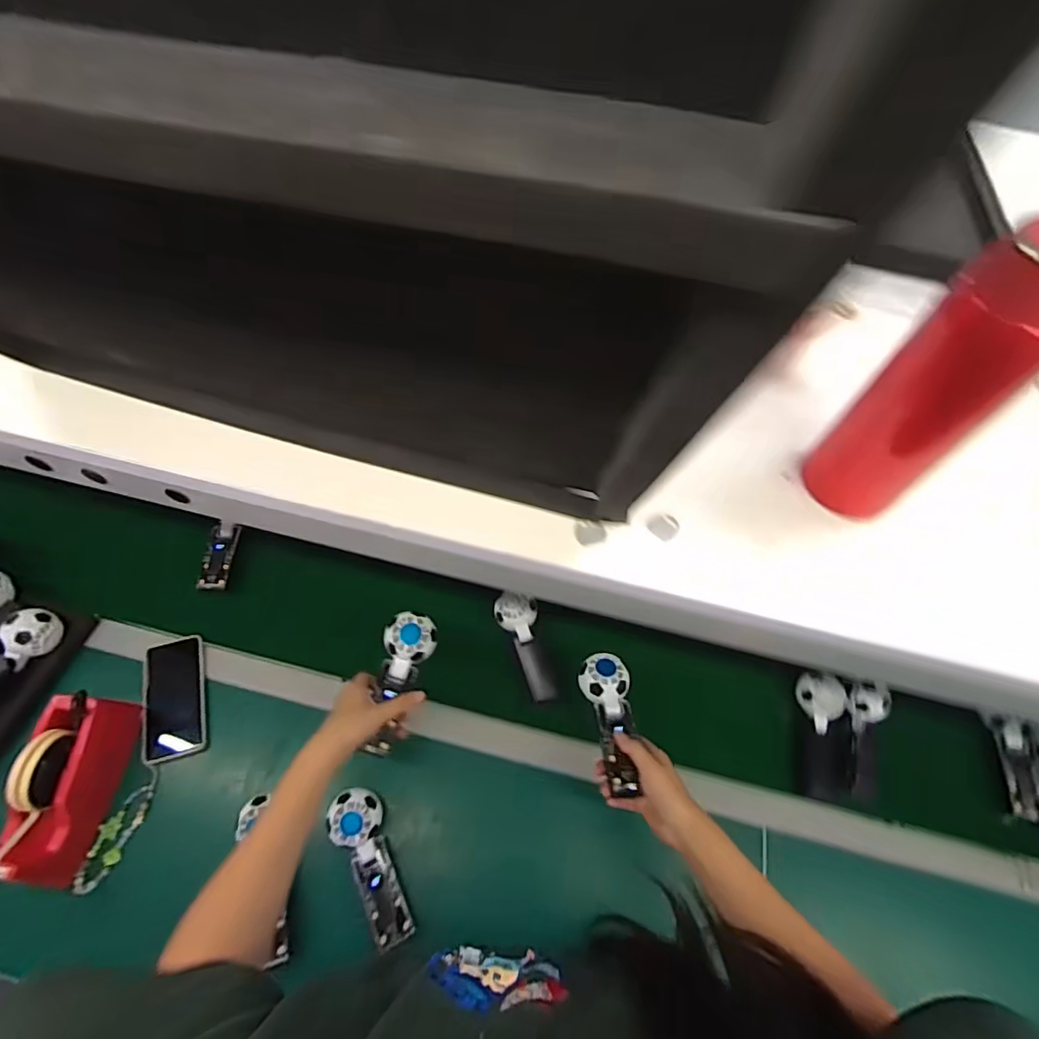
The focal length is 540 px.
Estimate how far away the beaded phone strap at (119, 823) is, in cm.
66.8
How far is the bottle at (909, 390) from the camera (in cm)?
30.6
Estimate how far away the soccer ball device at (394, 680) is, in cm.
67.2
